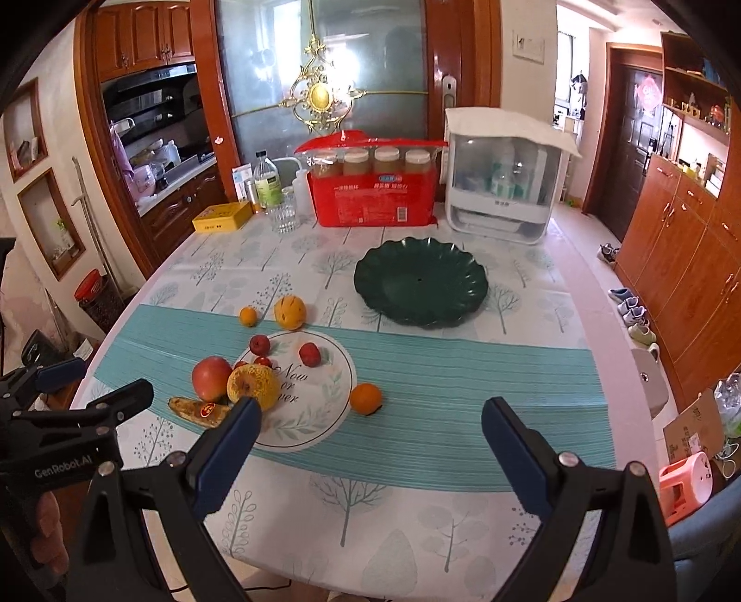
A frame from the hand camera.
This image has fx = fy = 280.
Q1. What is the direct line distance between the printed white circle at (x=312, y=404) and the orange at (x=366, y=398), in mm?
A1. 80 mm

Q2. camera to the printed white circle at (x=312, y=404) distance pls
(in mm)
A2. 359 mm

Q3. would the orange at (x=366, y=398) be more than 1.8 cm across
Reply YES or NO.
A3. YES

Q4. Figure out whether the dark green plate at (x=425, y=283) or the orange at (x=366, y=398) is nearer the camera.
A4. The orange

